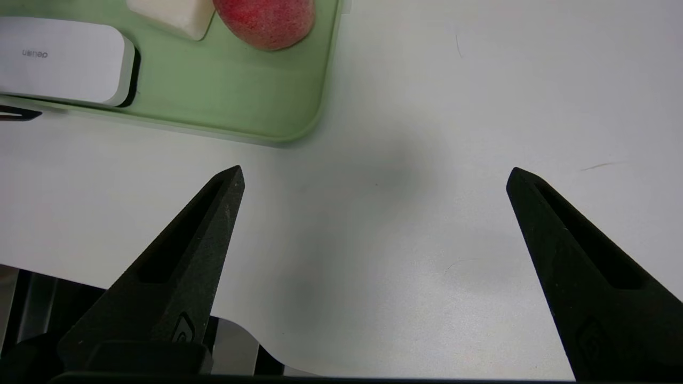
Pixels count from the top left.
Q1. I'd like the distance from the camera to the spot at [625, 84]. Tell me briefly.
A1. Depth: 23.7cm.

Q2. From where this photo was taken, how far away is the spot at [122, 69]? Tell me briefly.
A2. Approximately 26.4cm.

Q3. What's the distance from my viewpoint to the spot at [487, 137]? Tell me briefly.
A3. Maybe 24.8cm.

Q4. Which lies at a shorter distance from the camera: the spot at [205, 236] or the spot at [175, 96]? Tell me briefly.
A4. The spot at [205, 236] is closest.

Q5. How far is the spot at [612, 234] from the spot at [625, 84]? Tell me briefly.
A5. Roughly 10.4cm.

